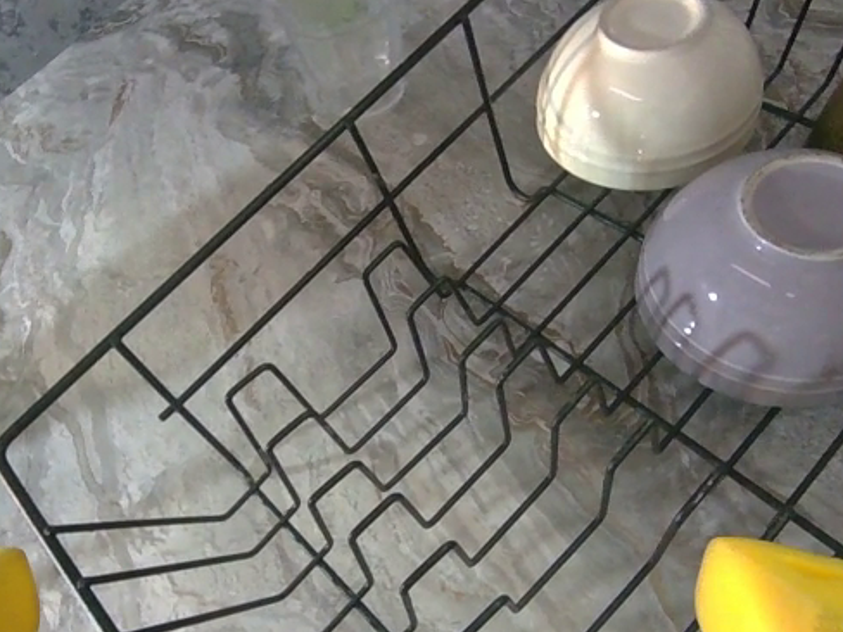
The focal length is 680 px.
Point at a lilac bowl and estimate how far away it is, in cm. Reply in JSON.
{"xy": [774, 282], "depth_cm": 24.9}
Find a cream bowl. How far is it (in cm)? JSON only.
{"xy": [652, 88], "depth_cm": 31.6}
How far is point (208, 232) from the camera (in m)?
0.453
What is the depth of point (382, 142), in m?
0.451
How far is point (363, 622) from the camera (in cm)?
31.1
